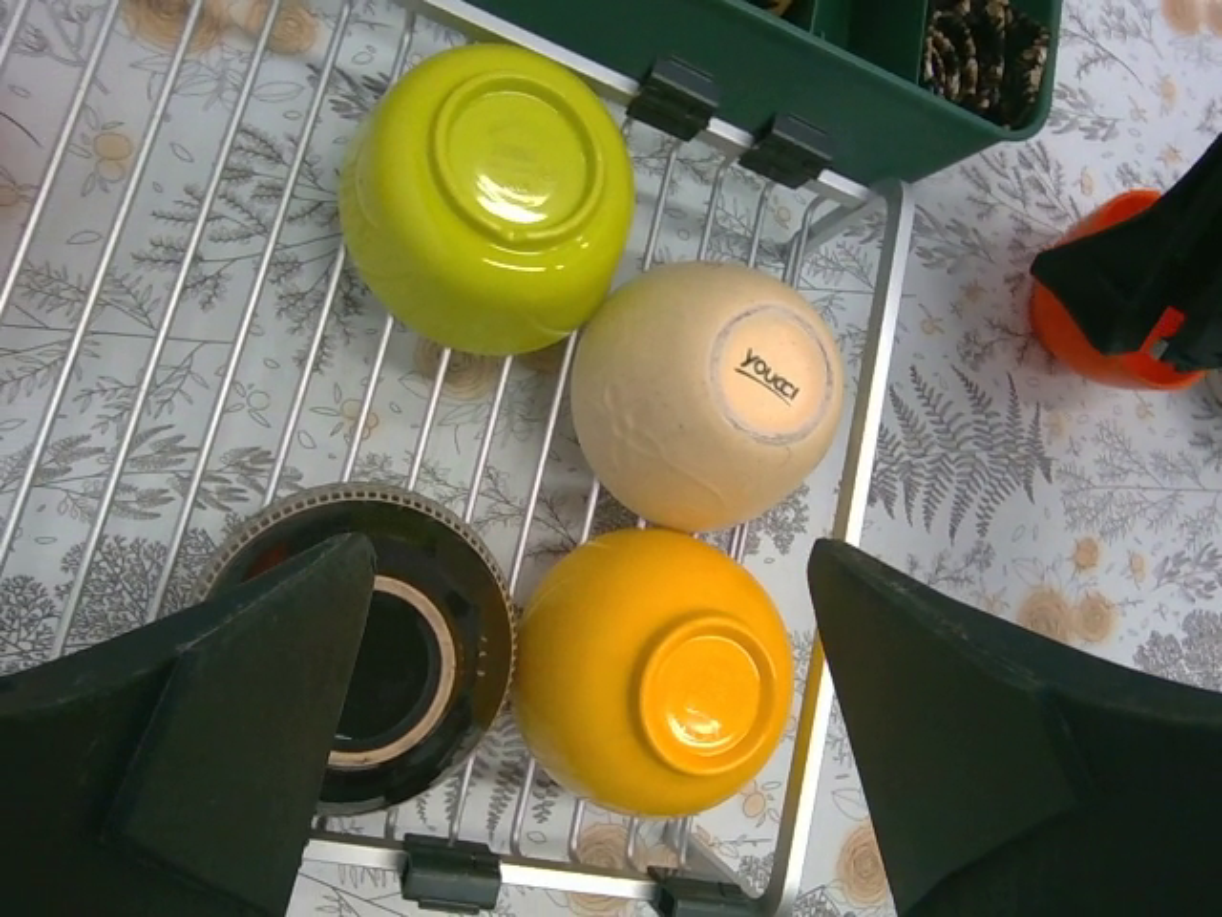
Prompt: Not the length, the width: how wide is the yellow bowl at 485,182 in inches? No need to be exact.
Response: 4 in

Prompt: how wide the beige bowl at 707,371 is in inches? No need to be exact.
Response: 4 in

